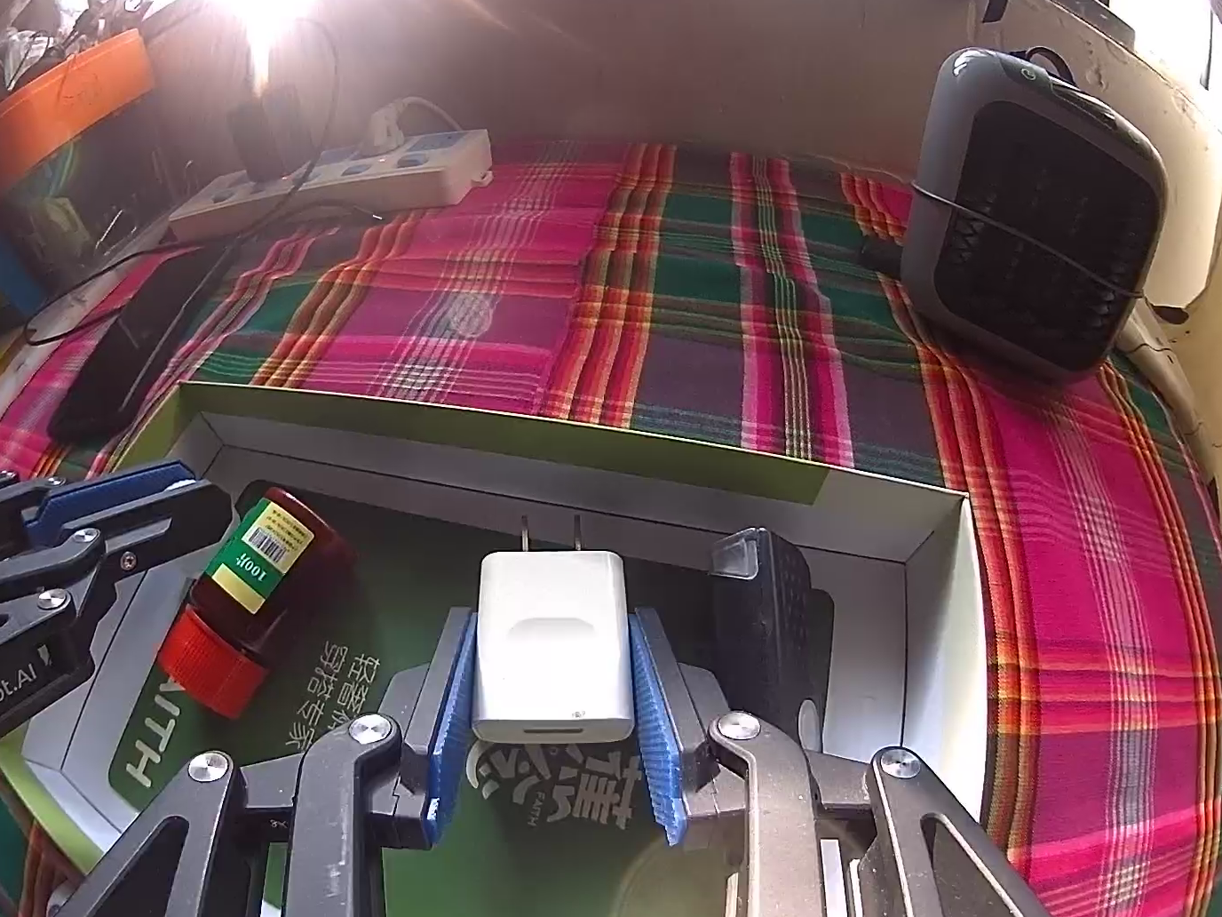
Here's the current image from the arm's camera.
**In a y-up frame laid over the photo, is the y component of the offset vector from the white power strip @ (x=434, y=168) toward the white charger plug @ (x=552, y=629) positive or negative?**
Negative

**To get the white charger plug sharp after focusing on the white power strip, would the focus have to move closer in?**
Yes

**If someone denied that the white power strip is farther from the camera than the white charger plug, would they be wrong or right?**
Wrong

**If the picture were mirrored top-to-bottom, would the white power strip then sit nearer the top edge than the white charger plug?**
No

